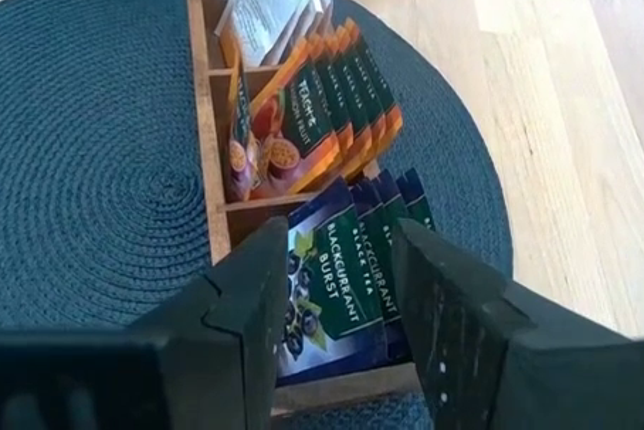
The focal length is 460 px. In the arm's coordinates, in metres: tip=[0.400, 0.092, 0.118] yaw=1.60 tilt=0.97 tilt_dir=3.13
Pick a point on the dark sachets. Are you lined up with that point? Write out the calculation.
Dark sachets: pixel (343, 253)
Going straight down, the gripper lands at: (322, 334)
Offset right in the image ≈ 0.008 m
Offset up in the image ≈ 0.026 m
Image right, in the arm's axes = (cos(yaw), sin(yaw)) = (cos(1.60), sin(1.60)) = (-0.029, 1.000)
Image up, in the arm's axes = (-sin(yaw), cos(yaw)) = (-1.000, -0.029)
Move = offset right * image right + offset up * image up = 0.008 * (-0.029, 1.000) + 0.026 * (-1.000, -0.029) = (-0.026, 0.007) m
New position = tip + move = (0.400, 0.092) + (-0.026, 0.007) = (0.374, 0.099) m
Distance to move = sqrt((-0.026)^2 + 0.007^2) = 0.027 m
Lined up (within 0.02 m)? 0.027 >= 0.02, so no
